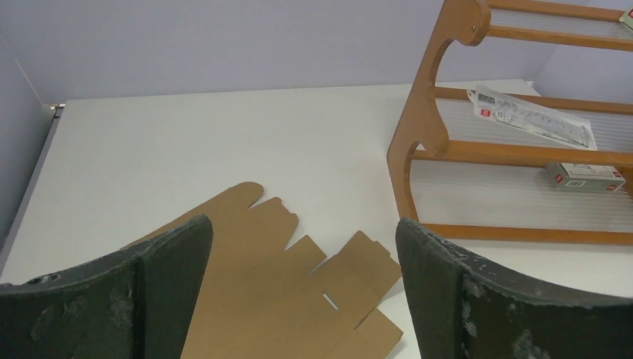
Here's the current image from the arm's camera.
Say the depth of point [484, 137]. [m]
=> 0.439 m
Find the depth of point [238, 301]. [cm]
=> 40.9 cm
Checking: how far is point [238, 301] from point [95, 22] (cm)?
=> 51.9 cm
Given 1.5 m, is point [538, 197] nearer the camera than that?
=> yes
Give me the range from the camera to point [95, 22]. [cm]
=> 53.9 cm
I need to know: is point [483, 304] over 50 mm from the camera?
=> yes
